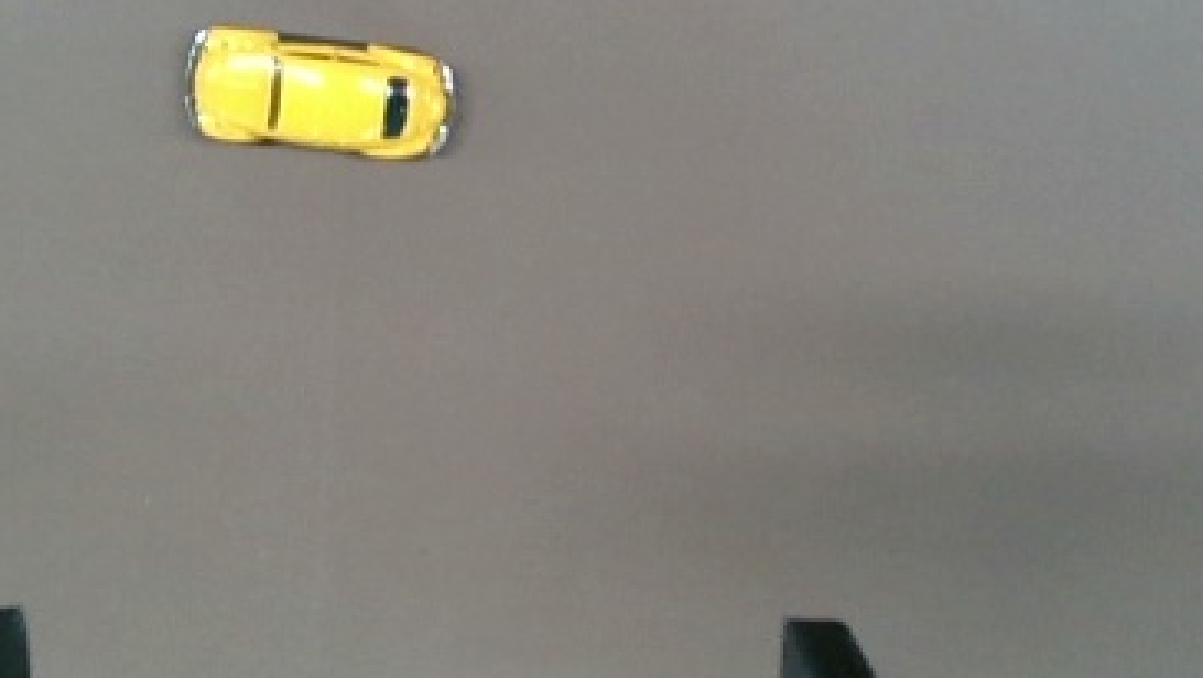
wondering how long the car is
Answer:
11.1 cm
What distance is the car from the camera at?
Answer:
51.7 cm
open gripper how much for the car?
Answer:
4.3 cm
